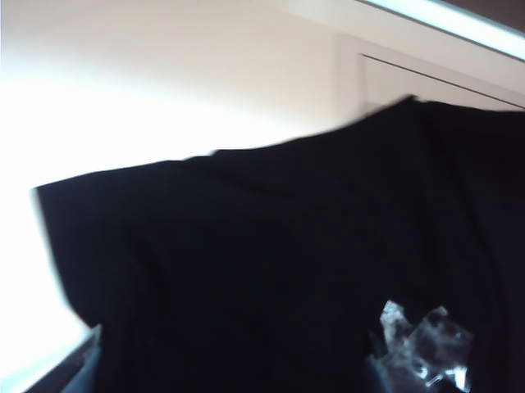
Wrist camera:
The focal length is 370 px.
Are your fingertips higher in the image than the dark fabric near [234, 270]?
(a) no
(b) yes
(a)
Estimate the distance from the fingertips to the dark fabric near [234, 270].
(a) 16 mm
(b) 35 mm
(b)
